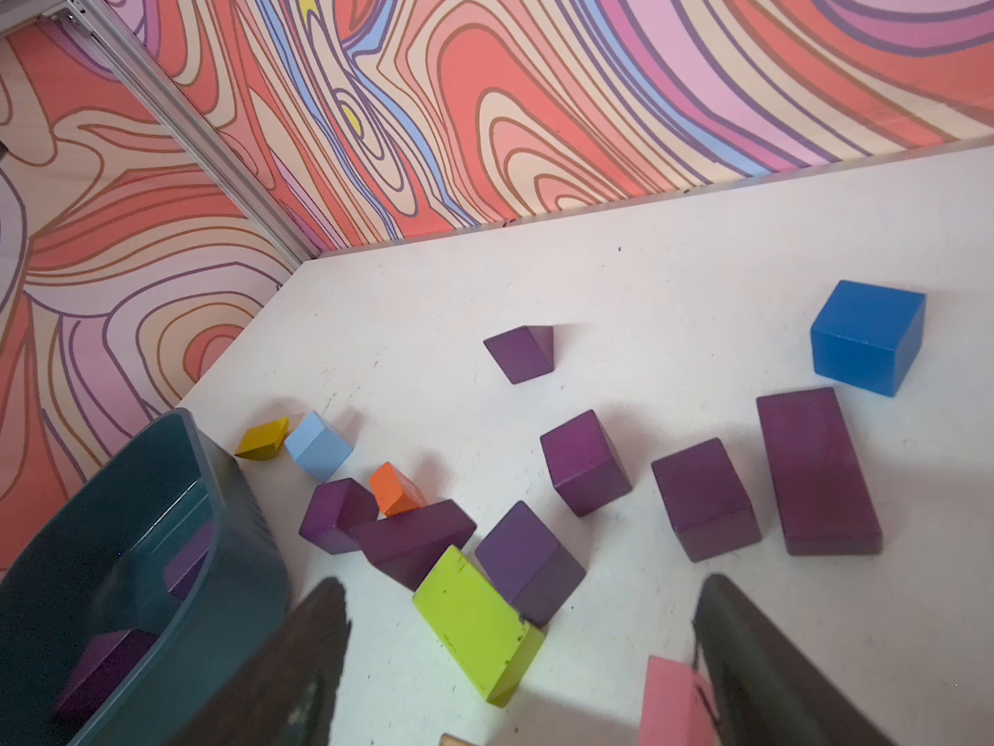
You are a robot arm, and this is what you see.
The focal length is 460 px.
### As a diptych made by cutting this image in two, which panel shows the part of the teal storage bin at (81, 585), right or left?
left

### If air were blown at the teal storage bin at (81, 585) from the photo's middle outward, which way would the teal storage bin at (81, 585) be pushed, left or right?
left

